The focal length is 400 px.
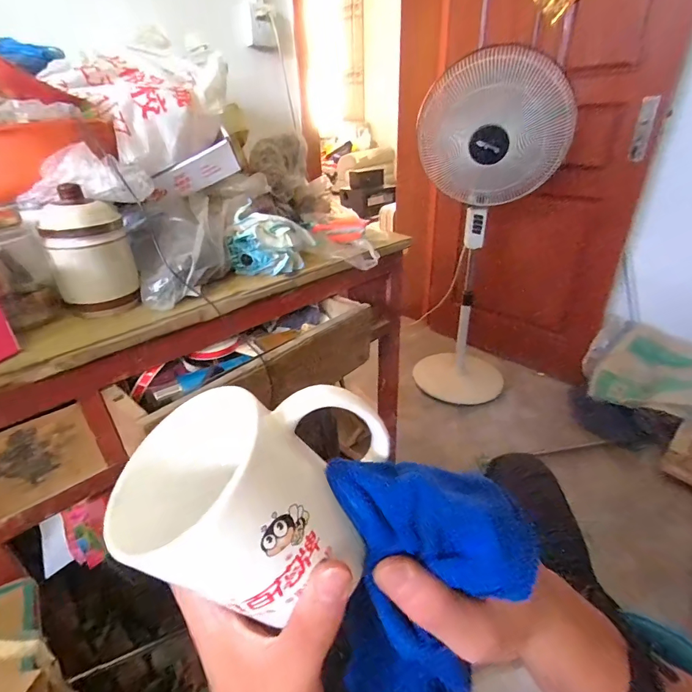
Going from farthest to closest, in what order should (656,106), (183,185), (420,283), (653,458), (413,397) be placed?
(420,283) > (413,397) > (653,458) > (656,106) > (183,185)

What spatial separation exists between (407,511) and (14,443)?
0.495 meters

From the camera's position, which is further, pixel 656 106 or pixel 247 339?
pixel 656 106

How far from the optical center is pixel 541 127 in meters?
1.074

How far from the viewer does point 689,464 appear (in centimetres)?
117.3

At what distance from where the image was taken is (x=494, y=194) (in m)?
1.276

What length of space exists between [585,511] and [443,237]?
125.0 centimetres

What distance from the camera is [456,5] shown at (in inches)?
57.47

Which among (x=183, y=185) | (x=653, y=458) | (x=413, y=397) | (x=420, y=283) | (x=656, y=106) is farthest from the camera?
(x=420, y=283)

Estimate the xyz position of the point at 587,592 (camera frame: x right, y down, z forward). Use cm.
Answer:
(31.0, 31.6, 51.2)

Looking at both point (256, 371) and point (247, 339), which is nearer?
point (256, 371)

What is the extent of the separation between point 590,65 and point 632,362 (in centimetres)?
98.9

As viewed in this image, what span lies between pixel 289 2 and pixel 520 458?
4.014 ft

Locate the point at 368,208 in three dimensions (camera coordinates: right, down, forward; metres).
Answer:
(0.149, -0.895, 2.598)

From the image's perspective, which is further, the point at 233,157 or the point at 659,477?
the point at 659,477

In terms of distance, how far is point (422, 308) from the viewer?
2.218 m

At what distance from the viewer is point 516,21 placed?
134.8 cm

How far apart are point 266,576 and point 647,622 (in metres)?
0.547

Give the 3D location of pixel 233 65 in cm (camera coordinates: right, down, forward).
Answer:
(-28.1, -70.2, 99.9)

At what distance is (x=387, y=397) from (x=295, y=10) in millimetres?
1051

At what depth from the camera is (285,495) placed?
0.165m

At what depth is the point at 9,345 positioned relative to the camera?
17.01 inches

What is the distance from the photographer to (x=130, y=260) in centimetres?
53.2
